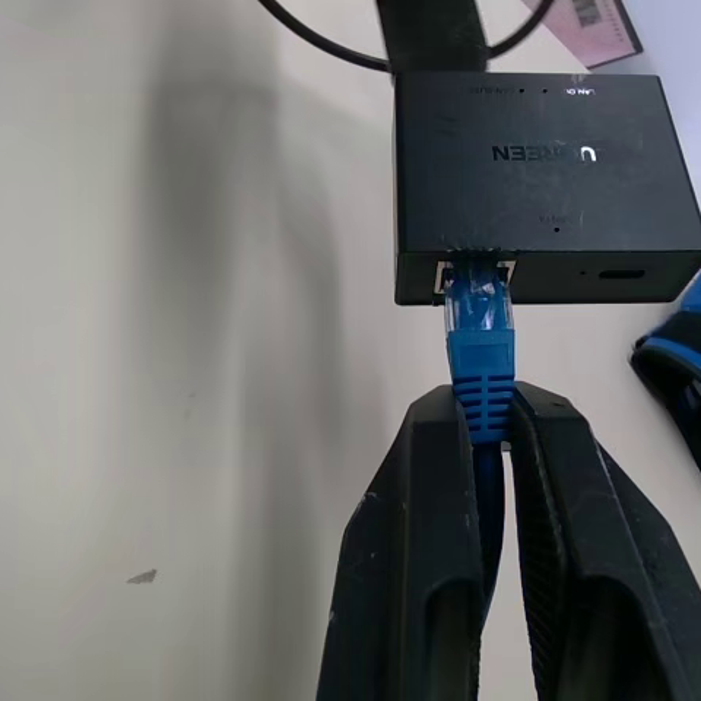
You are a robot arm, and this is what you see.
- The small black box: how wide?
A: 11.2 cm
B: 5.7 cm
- B
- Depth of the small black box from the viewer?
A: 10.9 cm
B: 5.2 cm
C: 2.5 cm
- A
